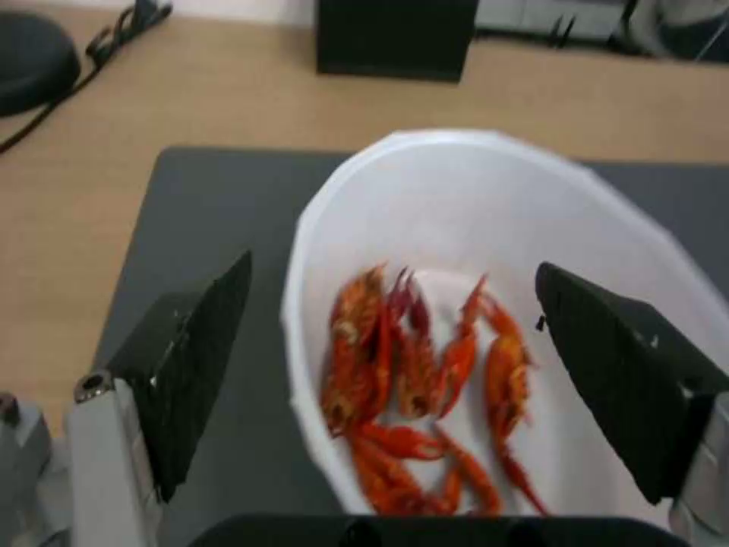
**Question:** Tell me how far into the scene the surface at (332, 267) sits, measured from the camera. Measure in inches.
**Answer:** 9.1

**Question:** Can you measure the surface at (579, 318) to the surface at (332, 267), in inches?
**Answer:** 6.0

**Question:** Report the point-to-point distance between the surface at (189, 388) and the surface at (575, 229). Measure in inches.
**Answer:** 9.8

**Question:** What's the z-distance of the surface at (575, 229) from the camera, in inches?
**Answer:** 9.8

